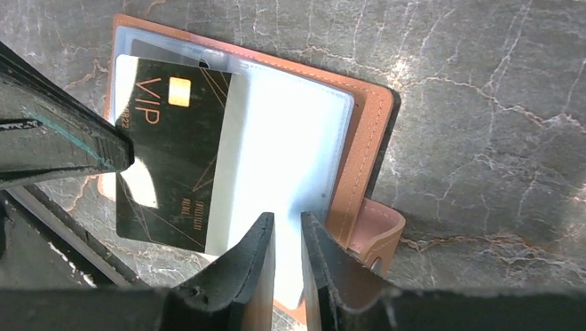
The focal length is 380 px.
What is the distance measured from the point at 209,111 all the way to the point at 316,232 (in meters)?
0.077

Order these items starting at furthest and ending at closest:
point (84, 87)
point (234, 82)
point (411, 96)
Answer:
point (84, 87) → point (234, 82) → point (411, 96)

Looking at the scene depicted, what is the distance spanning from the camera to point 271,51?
15.9cm

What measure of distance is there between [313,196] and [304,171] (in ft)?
0.034

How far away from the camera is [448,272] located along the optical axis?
131mm

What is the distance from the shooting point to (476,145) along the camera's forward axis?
0.398 ft

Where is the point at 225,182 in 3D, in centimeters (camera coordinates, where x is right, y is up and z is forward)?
(-2.9, -0.8, 16.9)

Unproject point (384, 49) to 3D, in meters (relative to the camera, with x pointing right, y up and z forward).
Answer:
(0.032, 0.040, 0.134)

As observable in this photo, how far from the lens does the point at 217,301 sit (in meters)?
0.068

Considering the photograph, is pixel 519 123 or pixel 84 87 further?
pixel 84 87

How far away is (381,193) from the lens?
0.461 feet

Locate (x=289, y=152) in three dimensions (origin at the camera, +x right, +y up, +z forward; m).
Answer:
(-0.001, 0.005, 0.152)

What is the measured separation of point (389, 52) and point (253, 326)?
0.102 meters

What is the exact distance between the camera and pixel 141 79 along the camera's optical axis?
16.5cm

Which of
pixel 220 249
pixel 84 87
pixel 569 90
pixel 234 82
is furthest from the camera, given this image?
pixel 84 87

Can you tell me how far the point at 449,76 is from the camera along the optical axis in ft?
0.404

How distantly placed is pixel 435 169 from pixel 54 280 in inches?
11.73

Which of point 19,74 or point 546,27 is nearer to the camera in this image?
point 546,27

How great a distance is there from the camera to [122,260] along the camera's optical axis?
0.239m

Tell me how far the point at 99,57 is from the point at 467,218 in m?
0.212

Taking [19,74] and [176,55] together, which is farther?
[176,55]

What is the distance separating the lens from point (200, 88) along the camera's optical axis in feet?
0.527

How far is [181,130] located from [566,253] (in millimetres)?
146
